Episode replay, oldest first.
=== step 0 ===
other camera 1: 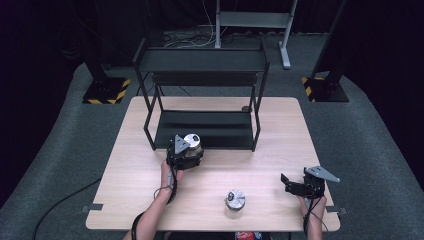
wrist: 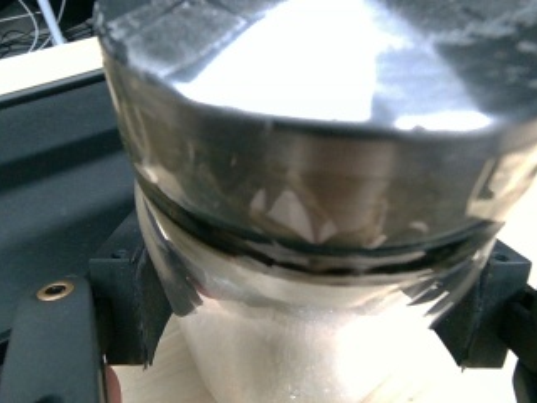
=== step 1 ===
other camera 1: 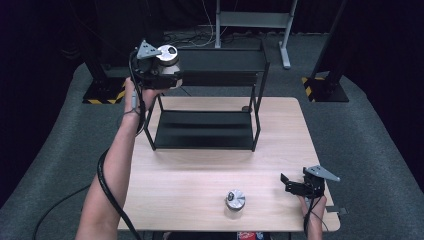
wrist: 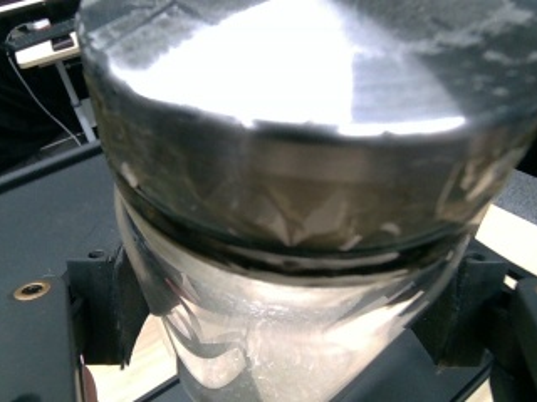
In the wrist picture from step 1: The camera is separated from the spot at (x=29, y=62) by 117.8cm.
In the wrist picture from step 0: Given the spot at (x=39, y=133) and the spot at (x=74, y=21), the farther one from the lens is the spot at (x=74, y=21).
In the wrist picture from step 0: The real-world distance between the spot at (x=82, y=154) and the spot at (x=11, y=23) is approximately 203.9cm.
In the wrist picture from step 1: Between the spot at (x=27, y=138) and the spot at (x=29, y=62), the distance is 82.8cm.
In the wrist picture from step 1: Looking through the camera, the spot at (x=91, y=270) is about 7.1cm away.
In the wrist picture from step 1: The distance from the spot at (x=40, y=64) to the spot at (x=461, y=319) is 147.7cm.
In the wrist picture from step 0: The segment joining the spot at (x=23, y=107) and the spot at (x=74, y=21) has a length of 160.2cm.
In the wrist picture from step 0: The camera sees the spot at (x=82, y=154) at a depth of 21.4cm.
